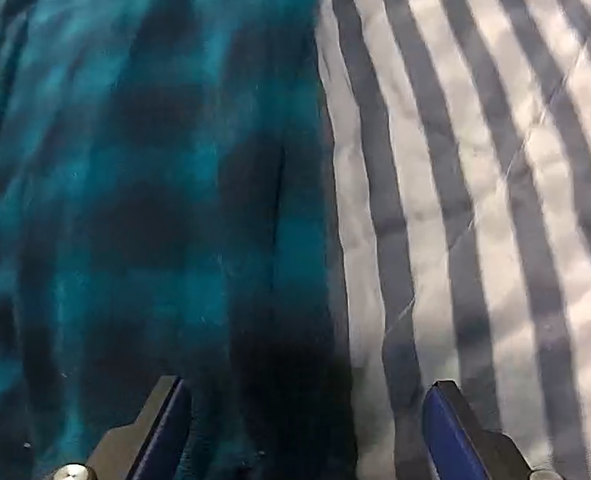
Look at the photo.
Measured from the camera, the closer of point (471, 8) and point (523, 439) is point (523, 439).
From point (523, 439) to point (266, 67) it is 6.7 inches.
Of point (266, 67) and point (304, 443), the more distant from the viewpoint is point (266, 67).
